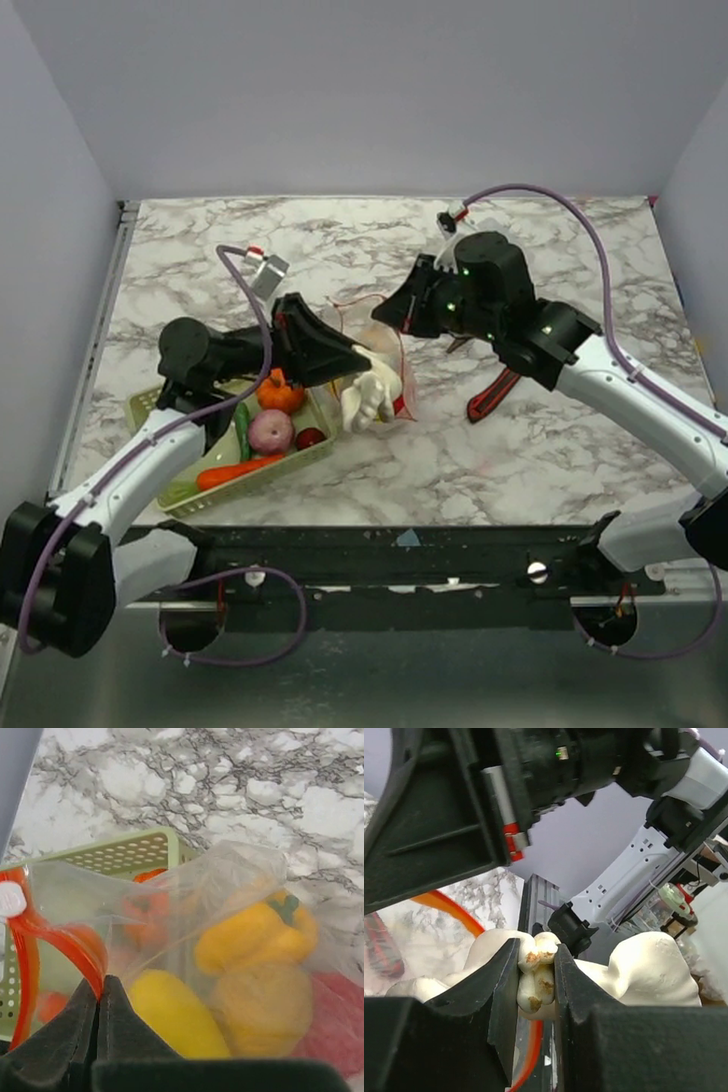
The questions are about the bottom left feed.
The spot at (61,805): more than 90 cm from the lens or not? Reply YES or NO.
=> NO
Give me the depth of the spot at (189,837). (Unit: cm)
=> 46.3 cm
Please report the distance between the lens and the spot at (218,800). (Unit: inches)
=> 17.7 in
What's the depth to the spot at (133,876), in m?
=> 0.497 m
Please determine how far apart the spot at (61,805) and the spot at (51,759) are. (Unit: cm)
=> 8.3 cm
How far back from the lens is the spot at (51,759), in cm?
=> 60.8 cm
